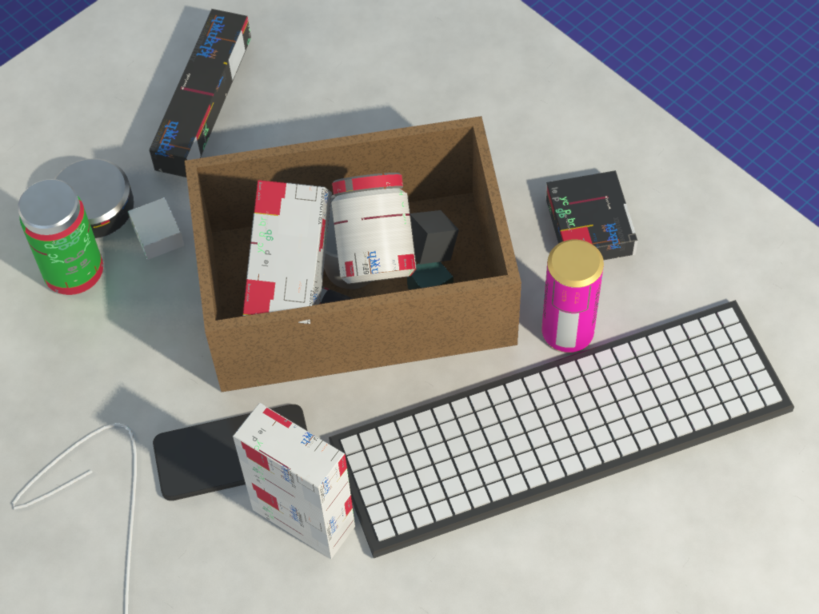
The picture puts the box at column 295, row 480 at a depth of 4.7 ft.
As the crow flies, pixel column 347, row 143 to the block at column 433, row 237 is 0.4 ft.
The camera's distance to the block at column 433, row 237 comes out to 5.4 ft.
